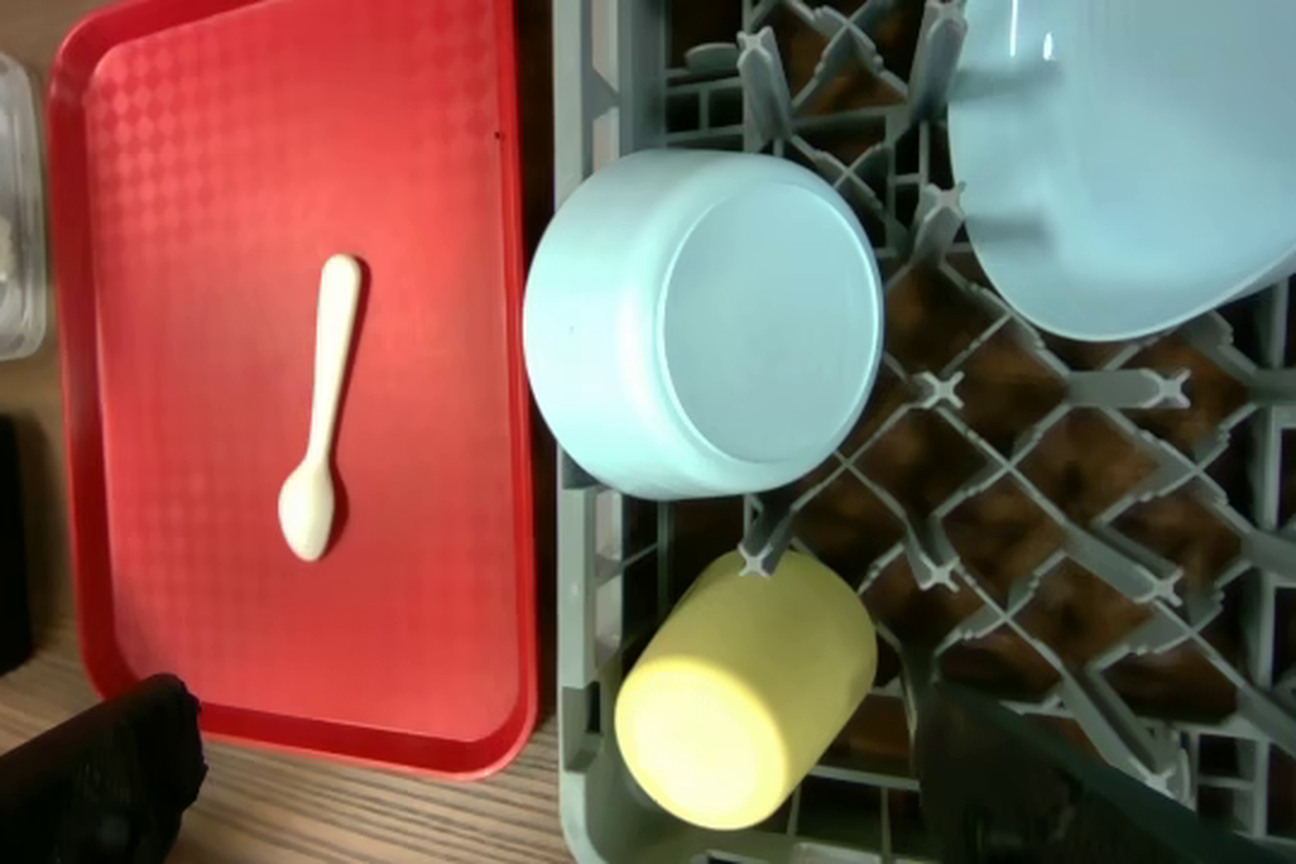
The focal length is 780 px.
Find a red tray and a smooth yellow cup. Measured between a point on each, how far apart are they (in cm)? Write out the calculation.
Red tray: at (286, 130), depth ≈ 40.5 cm
Smooth yellow cup: at (745, 687), depth ≈ 22.6 cm
Offset in the image plane ≈ 30.2 cm
Depth offset = 40.5 − 22.6 = 17.9 cm
Distance = √(offset in the image plane² + depth offset²) = √(30.2² + 17.9²) = 35.1 cm
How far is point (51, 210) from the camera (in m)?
0.469
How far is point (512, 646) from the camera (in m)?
0.371
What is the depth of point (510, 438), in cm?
36.6
